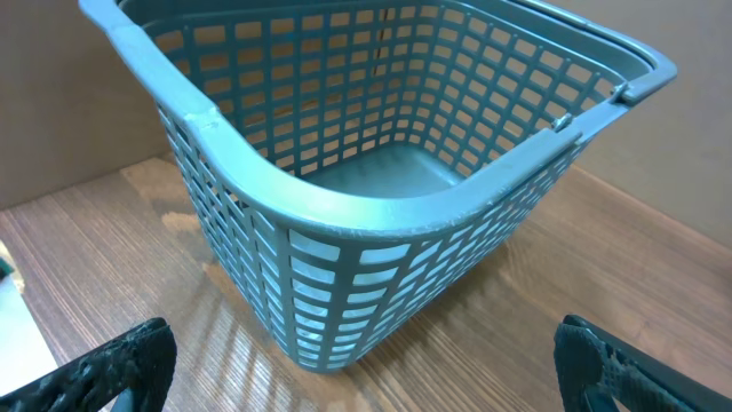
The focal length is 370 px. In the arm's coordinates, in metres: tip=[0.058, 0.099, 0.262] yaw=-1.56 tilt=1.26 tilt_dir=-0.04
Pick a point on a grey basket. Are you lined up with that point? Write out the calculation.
Grey basket: pixel (378, 218)
Going straight down, the gripper lands: below the image
Gap right in the image ≈ 0.004 m
Gap up in the image ≈ 0.044 m
Image right, in the arm's axes = (cos(yaw), sin(yaw)) = (cos(-1.56), sin(-1.56)) = (0.011, -1.000)
Image up, in the arm's axes = (-sin(yaw), cos(yaw)) = (1.000, 0.011)
Move = gap right * image right + gap up * image up = 0.004 * (0.011, -1.000) + 0.044 * (1.000, 0.011) = (0.044, -0.004) m
Target = tip + move = (0.058, 0.099) + (0.044, -0.004) = (0.102, 0.095) m
Distance to move = sqrt(0.044^2 + (-0.004)^2) = 0.044 m
Lined up (within 0.02 m)? 0.044 >= 0.02, so no
